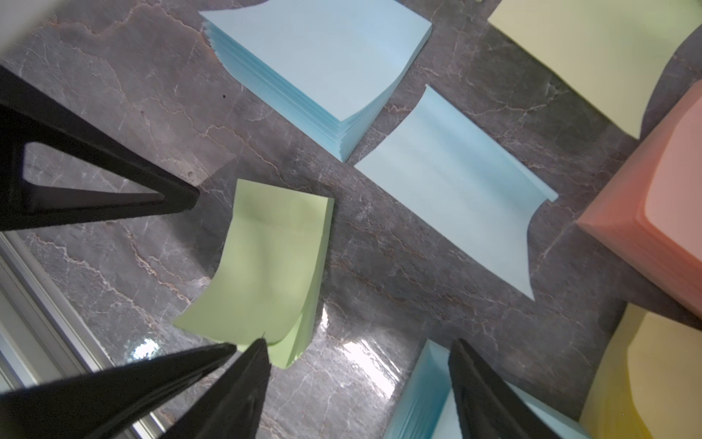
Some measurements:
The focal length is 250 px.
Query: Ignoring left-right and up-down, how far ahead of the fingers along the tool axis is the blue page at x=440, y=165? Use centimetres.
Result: About 6.4 cm, forward only.
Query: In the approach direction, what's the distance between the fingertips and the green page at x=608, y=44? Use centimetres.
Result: It's 7.8 cm.
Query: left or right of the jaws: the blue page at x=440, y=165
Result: I'd say right.
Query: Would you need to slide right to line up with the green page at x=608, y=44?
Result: Yes.
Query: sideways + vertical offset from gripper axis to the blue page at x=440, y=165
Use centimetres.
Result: The alignment correction needed for the blue page at x=440, y=165 in the gripper's own frame is 4.2 cm right and 5.1 cm up.
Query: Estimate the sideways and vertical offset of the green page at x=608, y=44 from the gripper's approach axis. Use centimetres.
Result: Move the gripper 11.9 cm right and 10.3 cm up.
